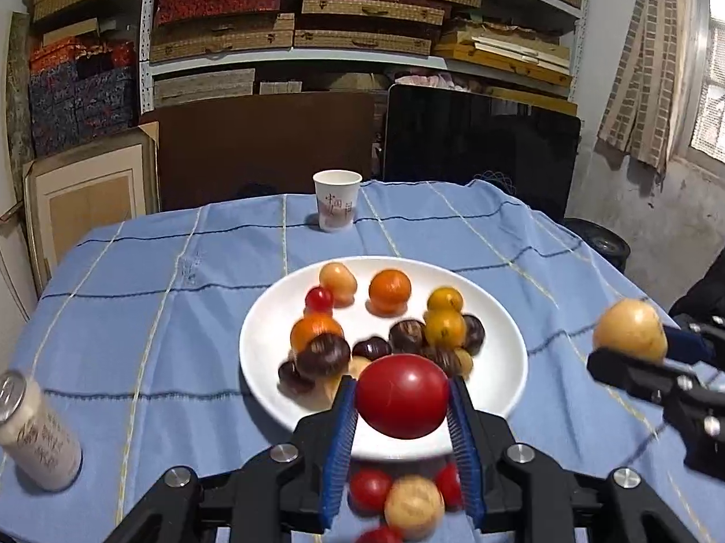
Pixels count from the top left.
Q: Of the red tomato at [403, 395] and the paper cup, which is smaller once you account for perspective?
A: red tomato
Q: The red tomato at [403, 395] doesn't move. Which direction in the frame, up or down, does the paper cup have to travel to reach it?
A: down
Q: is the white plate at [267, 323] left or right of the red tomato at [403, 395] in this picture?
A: left
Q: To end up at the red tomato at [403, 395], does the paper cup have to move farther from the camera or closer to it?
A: closer
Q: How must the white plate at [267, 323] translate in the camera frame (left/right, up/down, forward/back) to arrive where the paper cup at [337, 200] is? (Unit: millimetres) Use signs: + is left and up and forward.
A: -34, 167, 177
